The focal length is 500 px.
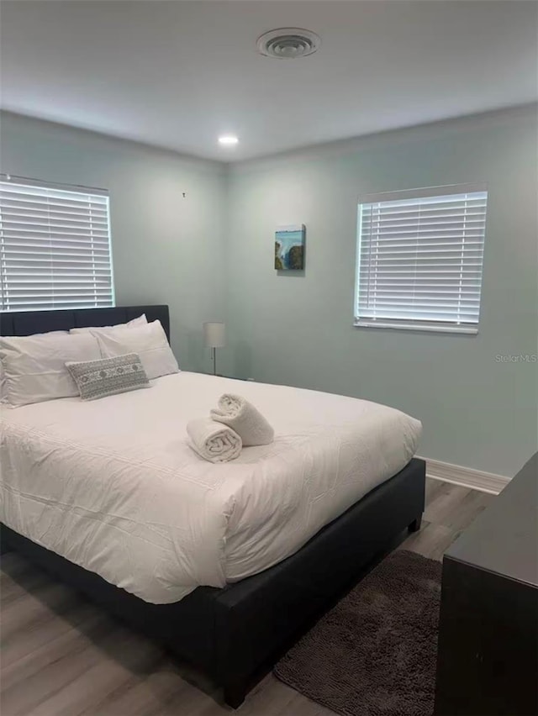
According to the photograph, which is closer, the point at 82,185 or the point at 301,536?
the point at 301,536

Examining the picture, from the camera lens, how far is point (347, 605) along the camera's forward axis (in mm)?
2320

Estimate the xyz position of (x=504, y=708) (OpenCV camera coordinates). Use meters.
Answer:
(0.57, 0.84, 1.20)

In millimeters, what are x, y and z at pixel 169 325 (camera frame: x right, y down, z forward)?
(-877, -285, 4395)

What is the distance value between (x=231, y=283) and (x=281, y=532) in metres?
3.43

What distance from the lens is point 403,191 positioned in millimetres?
3777

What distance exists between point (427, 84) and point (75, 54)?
6.09 ft

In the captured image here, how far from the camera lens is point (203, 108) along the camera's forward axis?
315 cm

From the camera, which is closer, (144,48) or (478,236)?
(144,48)

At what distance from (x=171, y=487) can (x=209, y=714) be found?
2.60 ft

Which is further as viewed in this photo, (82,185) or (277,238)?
(277,238)

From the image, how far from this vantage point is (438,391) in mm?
3771

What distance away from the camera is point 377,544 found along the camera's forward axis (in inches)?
100.0

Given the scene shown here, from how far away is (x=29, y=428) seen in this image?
8.13 feet

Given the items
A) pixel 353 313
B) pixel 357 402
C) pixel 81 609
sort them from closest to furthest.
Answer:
pixel 81 609 < pixel 357 402 < pixel 353 313

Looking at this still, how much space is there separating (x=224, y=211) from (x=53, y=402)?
274cm

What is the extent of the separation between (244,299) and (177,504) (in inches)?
130

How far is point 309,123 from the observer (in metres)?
3.52

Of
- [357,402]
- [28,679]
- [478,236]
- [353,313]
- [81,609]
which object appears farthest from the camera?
[353,313]

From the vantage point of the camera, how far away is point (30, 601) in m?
2.37

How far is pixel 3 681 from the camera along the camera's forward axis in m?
1.90

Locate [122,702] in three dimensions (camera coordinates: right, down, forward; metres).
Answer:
(-0.53, 1.24, 1.80)

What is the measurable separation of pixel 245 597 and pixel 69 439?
111 centimetres
